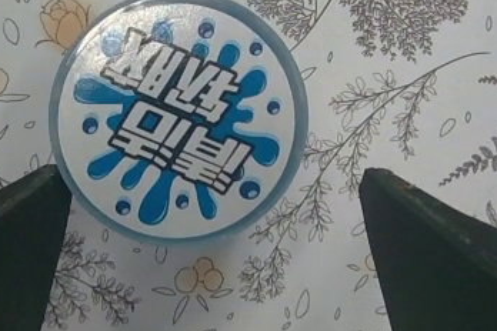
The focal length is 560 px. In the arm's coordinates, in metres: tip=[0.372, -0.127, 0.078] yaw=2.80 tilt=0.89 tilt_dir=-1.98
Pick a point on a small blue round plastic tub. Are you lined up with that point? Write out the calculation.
Small blue round plastic tub: pixel (180, 116)
Where the gripper would land if lowered straight down: (215, 179)
Gap right in the picture ≈ -0.009 m
Gap up in the picture ≈ 0.017 m
Picture right, in the arm's axes = (cos(yaw), sin(yaw)) = (cos(2.80), sin(2.80)) = (-0.942, 0.335)
Picture up, in the arm's axes = (-sin(yaw), cos(yaw)) = (-0.335, -0.942)
Move = gap right × picture right + gap up × picture up = -0.009 × (-0.942, 0.335) + 0.017 × (-0.335, -0.942) = (0.003, -0.019) m
Goal = tip + move = (0.372, -0.127) + (0.003, -0.019) = (0.375, -0.146) m
Distance to move = √(0.003² + (-0.019)²) = 0.019 m
Lined up (within 0.02 m)? 0.019 < 0.02, so yes
